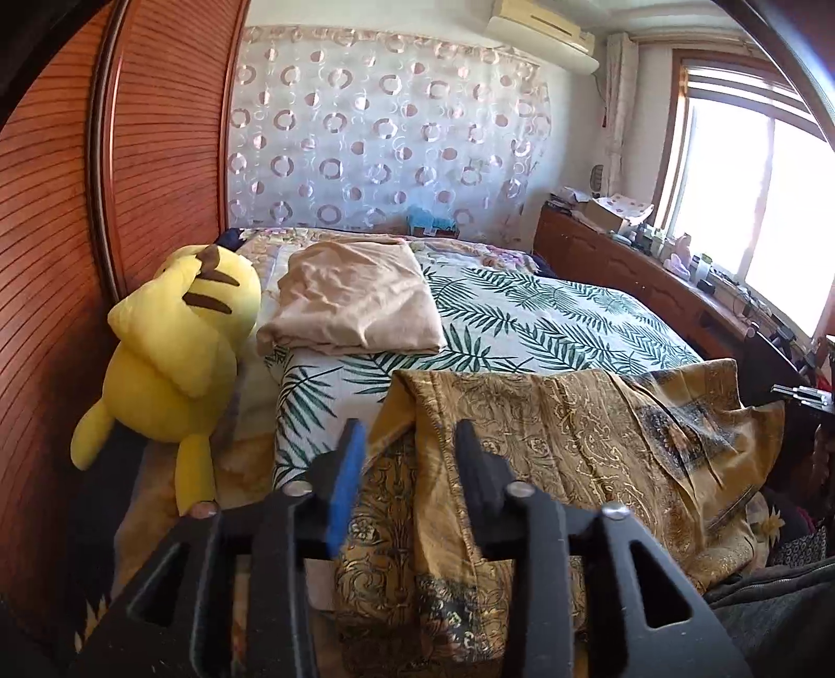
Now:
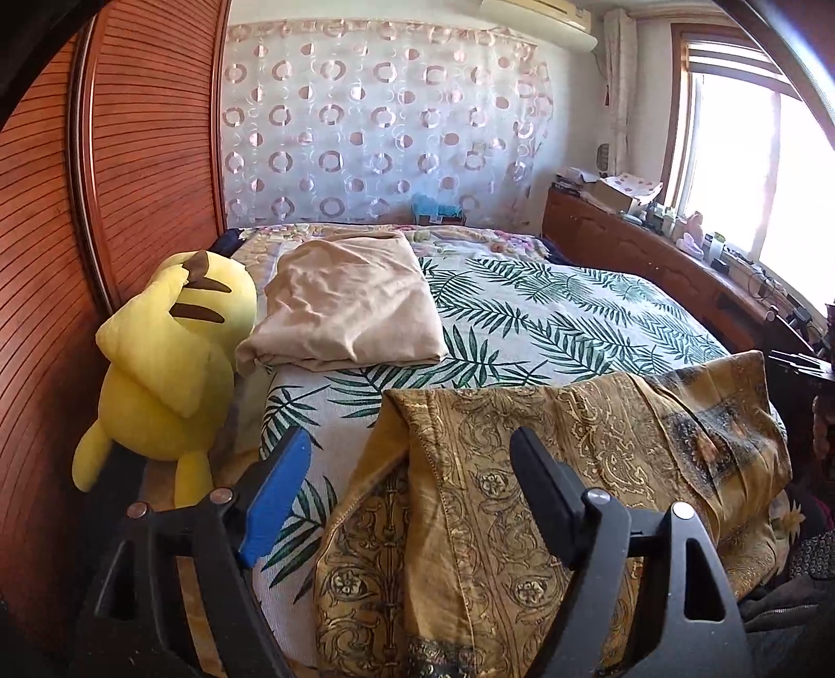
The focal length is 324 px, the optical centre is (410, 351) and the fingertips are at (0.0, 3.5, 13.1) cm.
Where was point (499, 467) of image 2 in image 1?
[492, 436]
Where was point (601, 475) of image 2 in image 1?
[580, 451]
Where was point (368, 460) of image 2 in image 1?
[380, 426]
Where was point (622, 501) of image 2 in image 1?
[600, 473]
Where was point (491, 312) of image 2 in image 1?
[484, 315]
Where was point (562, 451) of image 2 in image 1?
[546, 427]
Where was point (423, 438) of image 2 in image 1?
[428, 408]
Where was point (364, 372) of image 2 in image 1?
[372, 357]
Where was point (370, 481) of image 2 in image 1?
[383, 442]
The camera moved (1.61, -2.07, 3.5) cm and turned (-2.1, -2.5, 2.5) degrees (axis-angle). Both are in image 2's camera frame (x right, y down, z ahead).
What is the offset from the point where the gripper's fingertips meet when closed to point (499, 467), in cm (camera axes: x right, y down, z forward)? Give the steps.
Match in image 1: (492, 436)
Lens distortion: too large to triangulate
Depth by eye ~ 17.9 cm
Right of the camera ~ 5.3 cm
Down from the camera ~ 6.9 cm
From the fingertips = (right, down, depth) - fingertips = (5.3, 6.9, 17.9) - (0.0, 3.5, 13.1) = (5.3, 3.4, 4.8) cm
Between the fingers? no
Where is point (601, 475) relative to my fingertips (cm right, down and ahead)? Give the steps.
Match in image 1: (580, 451)
Lens distortion: too large to triangulate
Depth by eye ~ 17.7 cm
Right of the camera ~ 12.8 cm
Down from the camera ~ 8.3 cm
From the fingertips = (right, down, depth) - fingertips = (12.8, 8.3, 17.7) - (0.0, 3.5, 13.1) = (12.8, 4.8, 4.6) cm
Between the fingers? no
